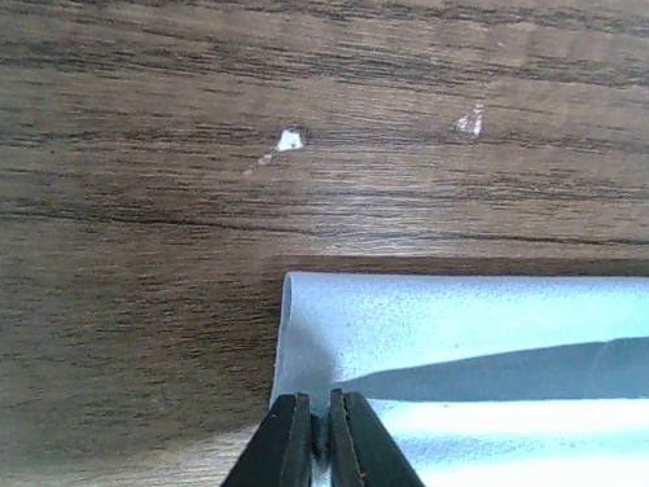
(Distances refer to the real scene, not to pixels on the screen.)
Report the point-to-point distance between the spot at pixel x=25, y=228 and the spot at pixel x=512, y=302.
The estimated distance from the spot at pixel x=512, y=302 to the spot at pixel x=25, y=228 is 9.1 centimetres.
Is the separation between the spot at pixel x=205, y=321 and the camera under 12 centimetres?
yes
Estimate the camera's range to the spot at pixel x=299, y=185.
From the look of it, the spot at pixel x=299, y=185 is 8.8 centimetres from the camera.
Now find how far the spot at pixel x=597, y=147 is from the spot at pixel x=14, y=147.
As the crow flies, the spot at pixel x=14, y=147 to the spot at pixel x=597, y=147 is 10.4 centimetres.
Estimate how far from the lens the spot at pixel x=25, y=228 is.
The spot at pixel x=25, y=228 is at a depth of 7.8 centimetres.
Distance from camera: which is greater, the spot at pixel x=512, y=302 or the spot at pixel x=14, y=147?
Between the spot at pixel x=512, y=302 and the spot at pixel x=14, y=147, the greater distance from the camera belongs to the spot at pixel x=512, y=302.
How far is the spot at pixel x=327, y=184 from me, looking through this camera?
The depth of the spot at pixel x=327, y=184 is 8.9 centimetres.
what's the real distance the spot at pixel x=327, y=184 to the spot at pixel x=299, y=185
The distance from the spot at pixel x=327, y=184 to the spot at pixel x=299, y=185 is 0.5 centimetres.
